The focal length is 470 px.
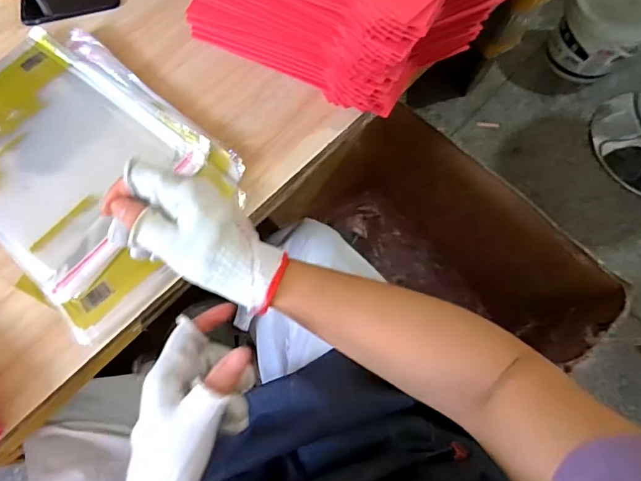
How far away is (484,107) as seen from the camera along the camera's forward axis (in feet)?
5.44

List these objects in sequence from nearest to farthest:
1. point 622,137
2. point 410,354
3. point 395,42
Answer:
point 410,354 → point 395,42 → point 622,137

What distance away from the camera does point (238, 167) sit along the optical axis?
535 millimetres

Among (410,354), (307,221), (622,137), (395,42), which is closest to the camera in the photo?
(410,354)

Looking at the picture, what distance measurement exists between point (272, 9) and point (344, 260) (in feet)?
1.10

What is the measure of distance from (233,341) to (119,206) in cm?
71.6

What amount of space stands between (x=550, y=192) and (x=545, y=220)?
642 mm

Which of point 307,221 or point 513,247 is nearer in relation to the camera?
point 307,221

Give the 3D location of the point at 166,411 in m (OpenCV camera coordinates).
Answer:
(-0.107, 0.117, 0.322)

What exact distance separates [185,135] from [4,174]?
9.17 inches

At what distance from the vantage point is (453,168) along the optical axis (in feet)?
3.44

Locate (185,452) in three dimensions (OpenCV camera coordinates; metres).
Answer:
(-0.090, 0.137, 0.311)

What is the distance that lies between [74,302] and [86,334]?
0.121ft

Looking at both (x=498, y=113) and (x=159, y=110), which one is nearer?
(x=159, y=110)

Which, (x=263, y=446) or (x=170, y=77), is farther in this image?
(x=170, y=77)

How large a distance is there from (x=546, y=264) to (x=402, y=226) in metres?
0.40

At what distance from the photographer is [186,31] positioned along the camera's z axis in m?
0.62

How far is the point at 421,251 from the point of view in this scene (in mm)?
1343

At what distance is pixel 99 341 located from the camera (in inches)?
18.74

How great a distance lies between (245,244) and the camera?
1.108 ft

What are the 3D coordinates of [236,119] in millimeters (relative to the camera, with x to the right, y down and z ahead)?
(-108, -154, 575)

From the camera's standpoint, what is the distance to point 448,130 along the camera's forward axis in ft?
5.53

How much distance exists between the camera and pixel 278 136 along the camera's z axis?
57.9 cm
